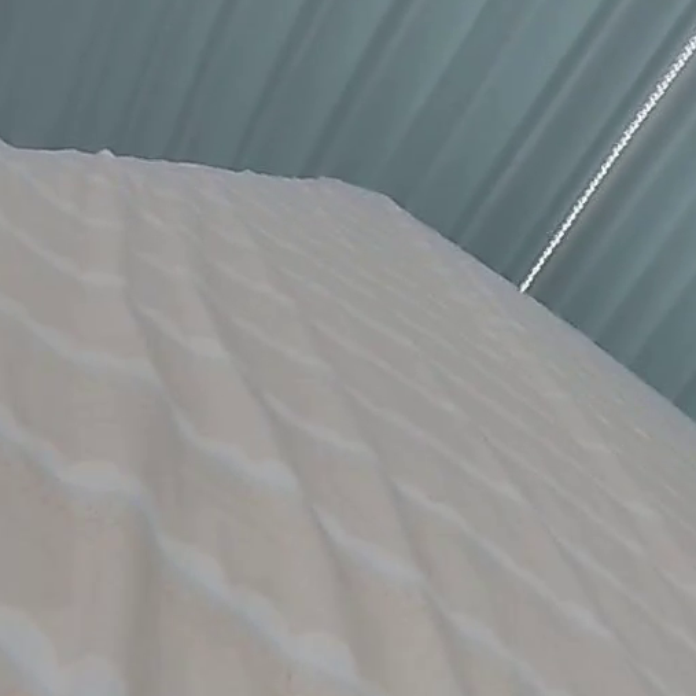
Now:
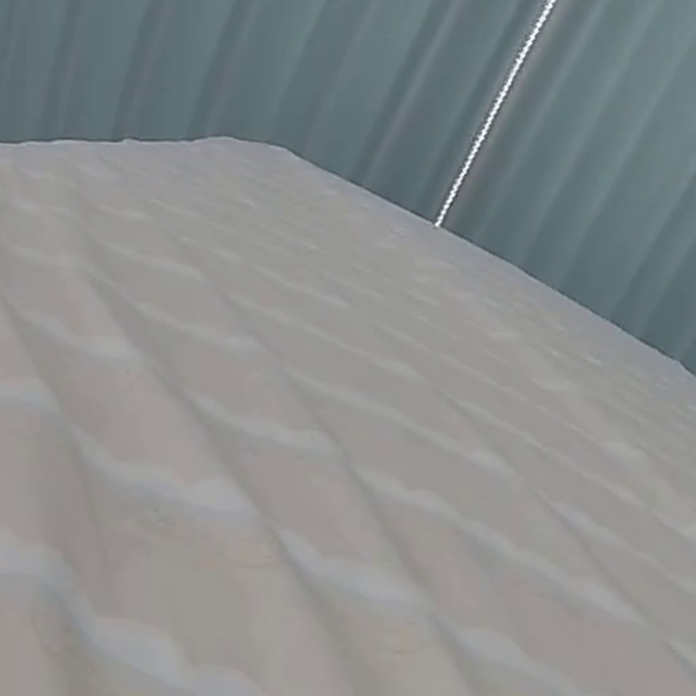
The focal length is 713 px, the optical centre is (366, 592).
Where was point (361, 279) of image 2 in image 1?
[434, 326]
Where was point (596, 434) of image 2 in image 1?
[621, 493]
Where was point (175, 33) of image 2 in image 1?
[304, 73]
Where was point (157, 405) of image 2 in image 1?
[238, 398]
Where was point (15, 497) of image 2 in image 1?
[119, 443]
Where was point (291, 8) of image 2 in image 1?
[415, 66]
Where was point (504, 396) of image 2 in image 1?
[541, 445]
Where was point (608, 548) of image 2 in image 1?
[603, 584]
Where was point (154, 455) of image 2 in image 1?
[229, 434]
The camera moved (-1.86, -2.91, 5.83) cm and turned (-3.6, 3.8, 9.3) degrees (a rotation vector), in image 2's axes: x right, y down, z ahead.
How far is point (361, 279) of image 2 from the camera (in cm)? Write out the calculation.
Match in image 1: (434, 326)
Lens distortion: too large to triangulate
Depth by eye ≈ 57.5 cm
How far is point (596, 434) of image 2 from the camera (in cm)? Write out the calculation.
Match in image 1: (621, 493)
Lens distortion: too large to triangulate
Depth by eye ≈ 52.3 cm
